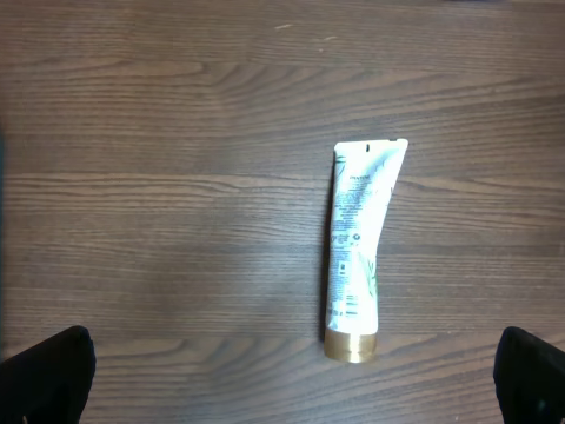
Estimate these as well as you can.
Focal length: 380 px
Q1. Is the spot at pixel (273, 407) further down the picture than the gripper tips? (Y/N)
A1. Y.

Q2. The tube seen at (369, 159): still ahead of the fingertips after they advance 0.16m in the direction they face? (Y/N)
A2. Y.

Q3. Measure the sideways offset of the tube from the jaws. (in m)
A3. Right: 0.079m.

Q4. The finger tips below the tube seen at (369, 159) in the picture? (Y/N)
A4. Y.

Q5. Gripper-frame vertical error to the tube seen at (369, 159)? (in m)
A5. Down: 0.045m.

